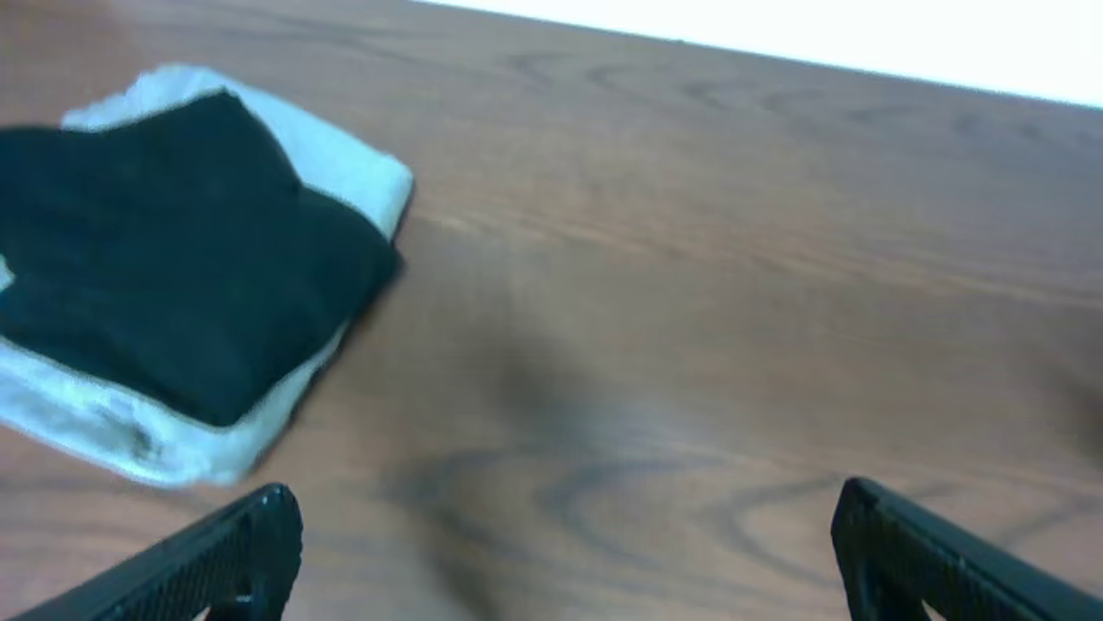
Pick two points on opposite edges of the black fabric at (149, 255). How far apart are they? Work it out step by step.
True size ≈ 19.2 cm
Edge pixels: (54, 359), (265, 129)
Apparent size = √((265 − 54)² + (359 − 129)²) = 312 px
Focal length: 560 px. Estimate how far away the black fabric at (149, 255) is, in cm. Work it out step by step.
Distance from the camera = focal length × true size ÷ apparent size = 560 × 19.2 ÷ 312 = 34.5 cm
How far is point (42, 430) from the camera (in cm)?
32.8
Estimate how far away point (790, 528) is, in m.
0.369
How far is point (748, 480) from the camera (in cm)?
38.4
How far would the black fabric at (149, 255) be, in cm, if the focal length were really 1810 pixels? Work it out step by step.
Distance from the camera = focal length × true size ÷ apparent size = 1810 × 19.2 ÷ 312 = 111.4 cm
